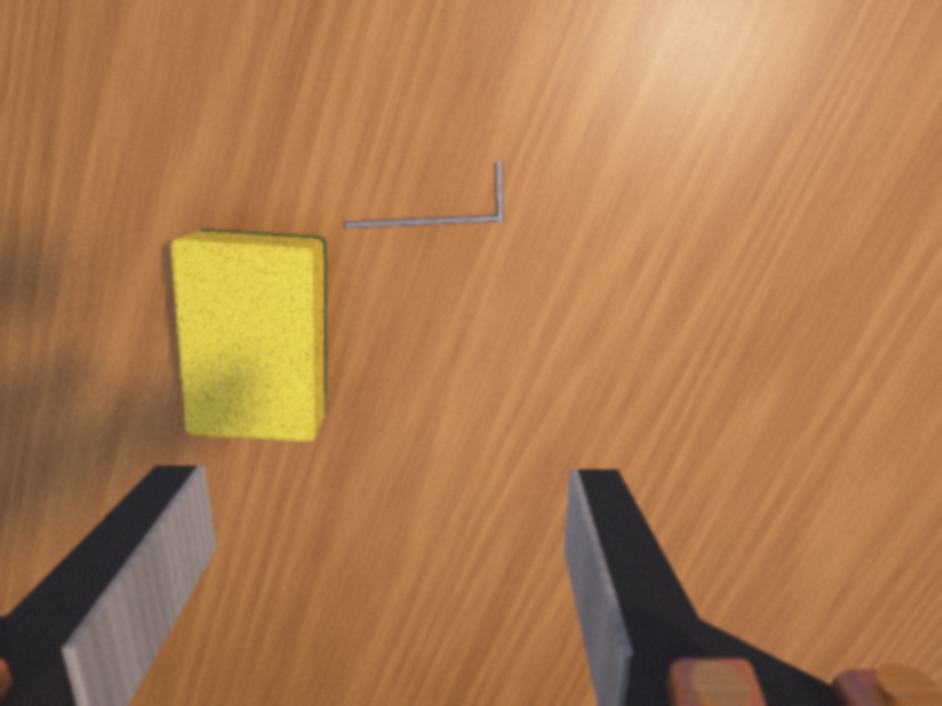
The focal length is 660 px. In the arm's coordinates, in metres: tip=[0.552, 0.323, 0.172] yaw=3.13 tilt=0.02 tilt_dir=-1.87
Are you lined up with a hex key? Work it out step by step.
Hex key: at (444, 219)
Where the gripper would land: (440, 231)
Gap right in the picture ≈ 0.002 m
Gap up in the picture ≈ 0.005 m
Picture right, in the arm's axes = (cos(yaw), sin(yaw)) = (cos(3.13), sin(3.13)) = (-1.000, 0.012)
Picture up, in the arm's axes = (-sin(yaw), cos(yaw)) = (-0.012, -1.000)
Move = gap right × picture right + gap up × picture up = 0.002 × (-1.000, 0.012) + 0.005 × (-0.012, -1.000) = (-0.002, -0.005) m
Goal = tip + move = (0.552, 0.323) + (-0.002, -0.005) = (0.550, 0.318) m
Length of the move = √((-0.002)² + (-0.005)²) = 0.005 m
Lined up (within 0.02 m)? 0.005 < 0.02, so yes
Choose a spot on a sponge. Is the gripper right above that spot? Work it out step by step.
Sponge: at (252, 333)
Where the gripper would land: (440, 231)
Gap right in the picture ≈ -0.084 m
Gap up in the picture ≈ -0.042 m
Picture right, in the arm's axes = (cos(yaw), sin(yaw)) = (cos(3.13), sin(3.13)) = (-1.000, 0.012)
Picture up, in the arm's axes = (-sin(yaw), cos(yaw)) = (-0.012, -1.000)
Move = gap right × picture right + gap up × picture up = -0.084 × (-1.000, 0.012) + (-0.042) × (-0.012, -1.000) = (0.085, 0.041) m
Goal = tip + move = (0.552, 0.323) + (0.085, 0.041) = (0.637, 0.364) m
Length of the move = √(0.085² + 0.041²) = 0.094 m
Lined up (within 0.02 m)? 0.094 ≥ 0.02, so no
